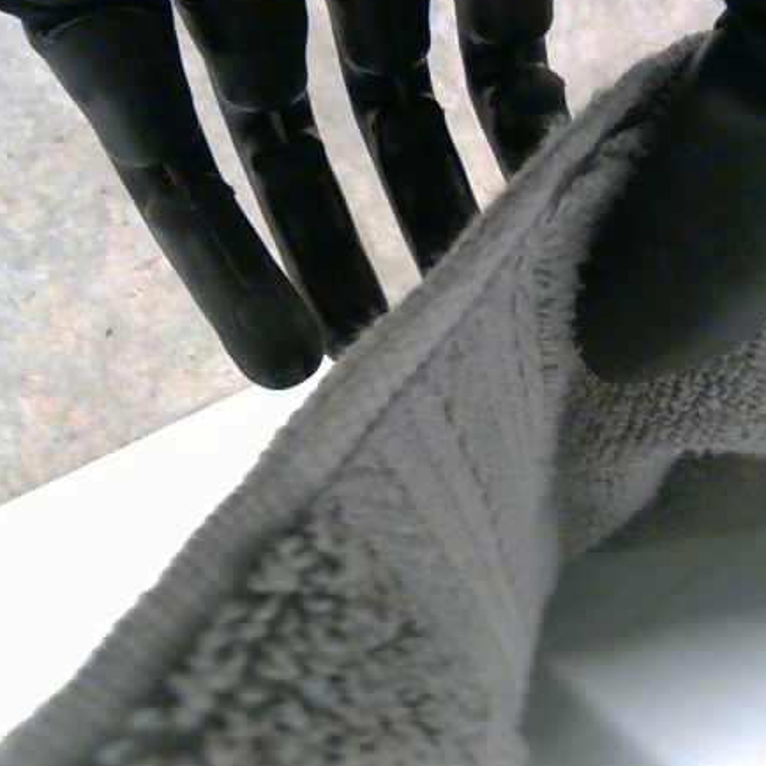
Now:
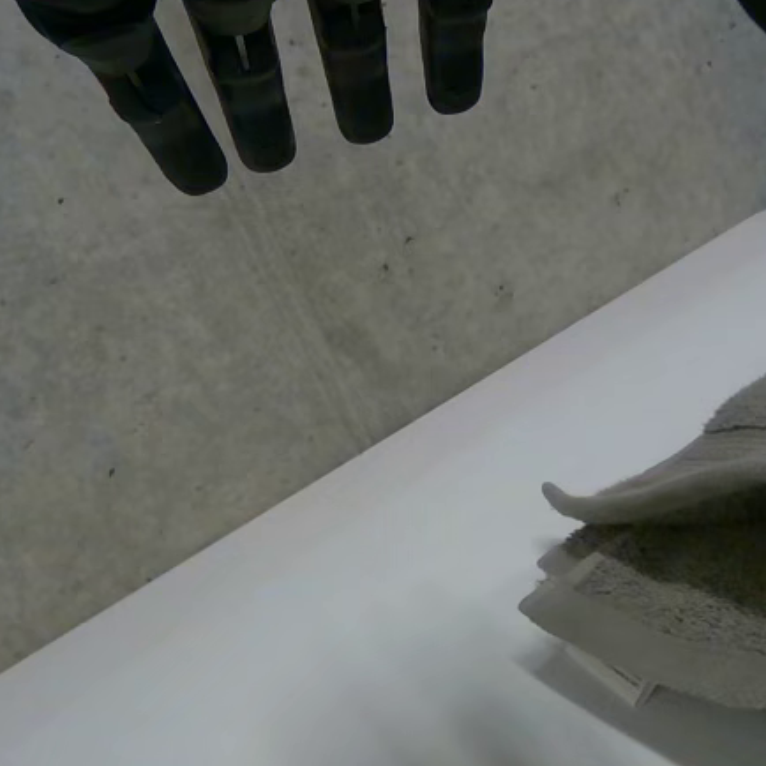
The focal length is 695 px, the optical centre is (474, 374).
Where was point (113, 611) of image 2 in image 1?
[105, 462]
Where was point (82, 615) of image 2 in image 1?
[74, 463]
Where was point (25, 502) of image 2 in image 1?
[25, 351]
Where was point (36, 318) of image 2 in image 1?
[42, 174]
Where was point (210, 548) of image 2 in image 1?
[199, 414]
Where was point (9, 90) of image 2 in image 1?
out of view
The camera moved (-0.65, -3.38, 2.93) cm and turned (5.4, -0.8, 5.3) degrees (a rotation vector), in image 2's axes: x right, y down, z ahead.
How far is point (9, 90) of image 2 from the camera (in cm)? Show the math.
Same point in image 1: out of view, so can't triangulate
Estimated depth: about 55.1 cm
